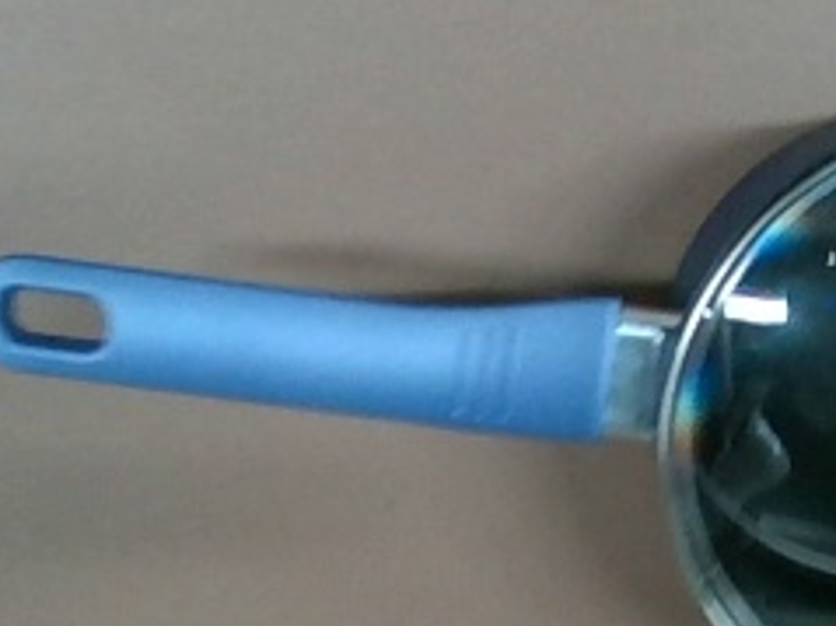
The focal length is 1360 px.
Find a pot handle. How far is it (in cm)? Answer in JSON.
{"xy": [449, 365], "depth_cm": 33.5}
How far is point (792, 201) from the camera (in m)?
0.331
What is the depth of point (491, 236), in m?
0.416
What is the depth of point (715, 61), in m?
0.401
